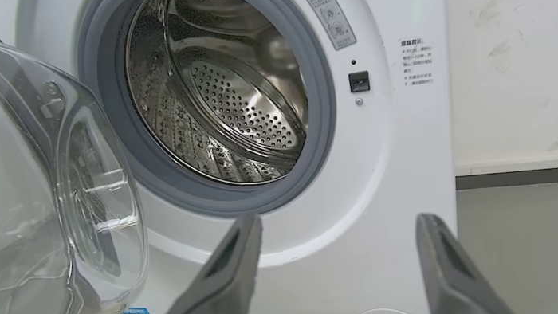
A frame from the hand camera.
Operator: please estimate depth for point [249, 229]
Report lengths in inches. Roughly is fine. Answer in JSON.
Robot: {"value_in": 4}
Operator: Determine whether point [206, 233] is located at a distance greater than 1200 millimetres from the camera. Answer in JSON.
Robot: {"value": false}
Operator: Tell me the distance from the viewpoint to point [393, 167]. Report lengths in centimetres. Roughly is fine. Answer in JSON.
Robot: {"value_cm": 46}
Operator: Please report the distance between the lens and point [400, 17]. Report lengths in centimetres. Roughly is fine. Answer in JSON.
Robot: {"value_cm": 39}
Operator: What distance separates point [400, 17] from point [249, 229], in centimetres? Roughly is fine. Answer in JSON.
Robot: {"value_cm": 35}
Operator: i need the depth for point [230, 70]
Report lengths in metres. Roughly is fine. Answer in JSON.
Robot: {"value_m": 0.90}
